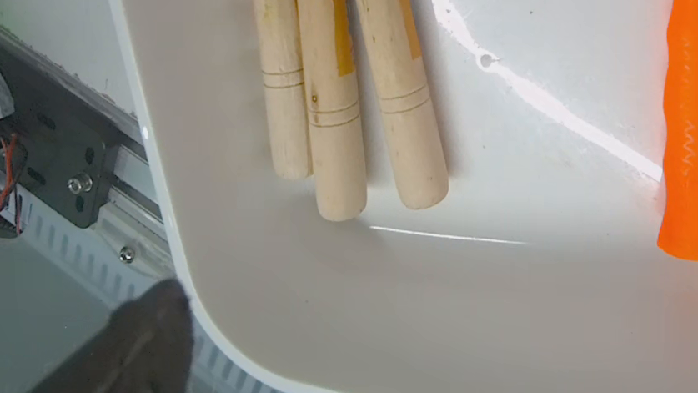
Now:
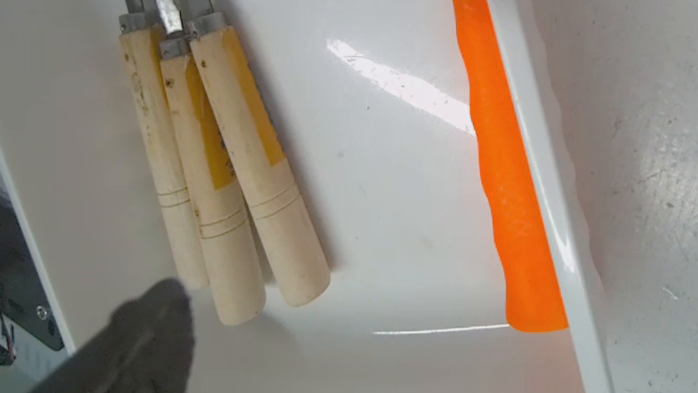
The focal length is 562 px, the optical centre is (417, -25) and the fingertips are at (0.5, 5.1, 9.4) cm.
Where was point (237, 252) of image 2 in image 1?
[350, 146]
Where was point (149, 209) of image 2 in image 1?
[248, 89]
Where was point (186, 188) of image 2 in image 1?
[301, 70]
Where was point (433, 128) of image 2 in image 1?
[606, 44]
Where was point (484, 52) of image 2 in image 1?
out of view
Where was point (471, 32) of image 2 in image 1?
out of view
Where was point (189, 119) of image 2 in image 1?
out of view
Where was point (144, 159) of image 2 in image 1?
[252, 33]
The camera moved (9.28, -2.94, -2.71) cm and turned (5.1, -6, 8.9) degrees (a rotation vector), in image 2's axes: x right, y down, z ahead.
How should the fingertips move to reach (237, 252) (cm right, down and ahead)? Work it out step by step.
In image 1: (350, 146)
Lens distortion: small
Corrected for the turn = (350, 146) rotated by (-5.1, 6, -8.9) degrees = (440, 205)
Disparity in x = 440 - 237 = 203 px
Pixels from centre = 440 - 417 = 23 px
Depth = (focal length * move right - pixels from centre * move ahead) / disparity = (562 * 9.28 - 23 * (-2.71)) / 203 = (5215.36 - (-62.33)) / 203 = 5277.69 / 203 = 26.0 cm
Right of the camera ~ -8.4 cm
Down from the camera ~ 12.0 cm
From the fingertips = (right, down, depth) - fingertips = (-8.4, 12.0, 26.0) - (0.5, 5.1, 9.4) = (-8.9, 6.9, 16.6) cm
Would closing now pinch that exact spot? no
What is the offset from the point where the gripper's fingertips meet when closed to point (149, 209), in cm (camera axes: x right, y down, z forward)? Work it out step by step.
In image 1: (248, 89)
Lens distortion: small
Corrected for the turn = (248, 89) rotated by (-5.1, 6, -8.9) degrees = (330, 159)
Disparity in x = 330 - 149 = 181 px
Pixels from centre = 330 - 417 = -87 px
Depth = (focal length * move right - pixels from centre * move ahead) / disparity = (562 * 9.28 - (-87) * (-2.71)) / 181 = (5215.36 - 235.77) / 181 = 4979.59 / 181 = 27.5 cm
Right of the camera ~ -13.2 cm
Down from the camera ~ 10.7 cm
From the fingertips = (right, down, depth) - fingertips = (-13.2, 10.7, 27.5) - (0.5, 5.1, 9.4) = (-13.7, 5.6, 18.1) cm
Would closing now pinch that exact spot? no
